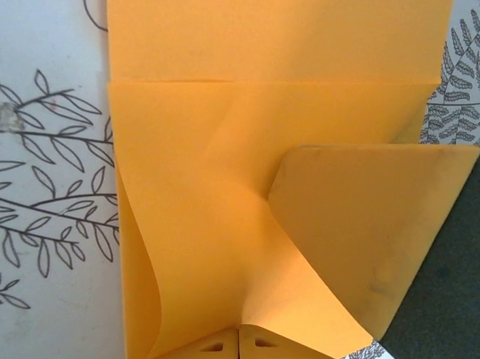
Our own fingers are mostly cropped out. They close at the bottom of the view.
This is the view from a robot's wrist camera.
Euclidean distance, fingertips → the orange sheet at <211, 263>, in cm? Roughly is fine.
3 cm
